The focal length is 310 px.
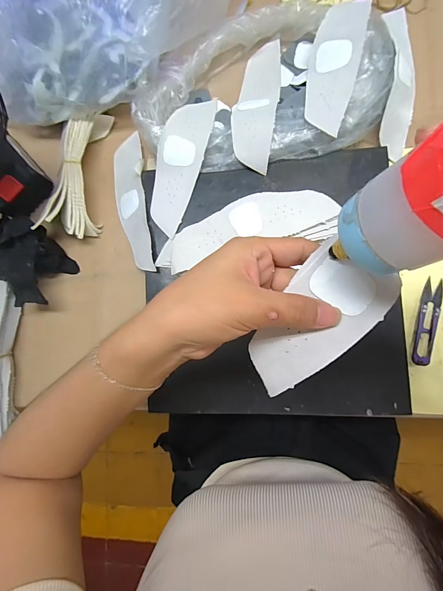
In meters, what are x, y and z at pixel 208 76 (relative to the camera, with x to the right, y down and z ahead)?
(-0.018, -0.297, 0.415)

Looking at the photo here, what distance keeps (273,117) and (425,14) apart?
359 mm

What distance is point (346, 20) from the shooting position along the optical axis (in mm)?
346

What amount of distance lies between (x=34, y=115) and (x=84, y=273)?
0.231 meters

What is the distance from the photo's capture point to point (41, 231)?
39.8 cm

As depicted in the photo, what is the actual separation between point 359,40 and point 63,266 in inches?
17.68

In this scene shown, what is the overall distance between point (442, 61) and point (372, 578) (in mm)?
688

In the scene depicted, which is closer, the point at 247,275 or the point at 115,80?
the point at 247,275

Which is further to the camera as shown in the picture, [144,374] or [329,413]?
[329,413]

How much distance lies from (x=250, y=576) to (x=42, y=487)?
6.67 inches

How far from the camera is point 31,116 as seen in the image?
421 millimetres

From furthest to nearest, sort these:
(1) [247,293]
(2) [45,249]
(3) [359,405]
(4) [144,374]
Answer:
(2) [45,249], (3) [359,405], (4) [144,374], (1) [247,293]

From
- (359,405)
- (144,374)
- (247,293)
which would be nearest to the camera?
(247,293)

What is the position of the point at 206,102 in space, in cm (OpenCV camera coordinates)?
(-2.0, -25.9, 41.0)

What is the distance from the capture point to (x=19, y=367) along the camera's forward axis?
423 mm

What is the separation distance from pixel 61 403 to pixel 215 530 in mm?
153

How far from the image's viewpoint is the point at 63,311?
1.390 ft

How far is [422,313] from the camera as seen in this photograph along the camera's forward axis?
0.356 metres

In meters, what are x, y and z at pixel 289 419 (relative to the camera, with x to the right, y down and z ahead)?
(0.094, 0.170, 0.418)

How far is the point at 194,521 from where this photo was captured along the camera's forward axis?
0.248 meters

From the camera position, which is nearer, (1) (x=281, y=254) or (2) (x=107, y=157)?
(1) (x=281, y=254)

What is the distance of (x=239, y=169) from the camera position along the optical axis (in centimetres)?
37.7

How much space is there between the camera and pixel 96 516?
3.698ft
